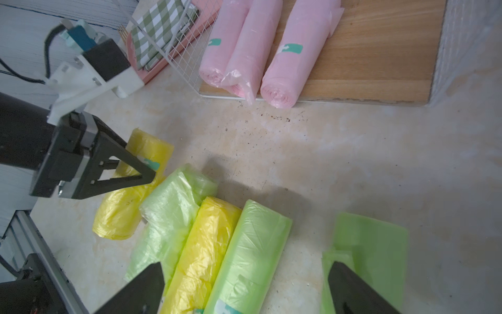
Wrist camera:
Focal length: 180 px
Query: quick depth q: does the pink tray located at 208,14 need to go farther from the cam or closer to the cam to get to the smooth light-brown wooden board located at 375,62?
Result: Closer.
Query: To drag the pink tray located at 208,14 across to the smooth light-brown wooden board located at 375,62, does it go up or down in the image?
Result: Down.
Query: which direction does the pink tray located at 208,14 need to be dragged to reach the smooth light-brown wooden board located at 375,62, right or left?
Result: Right.
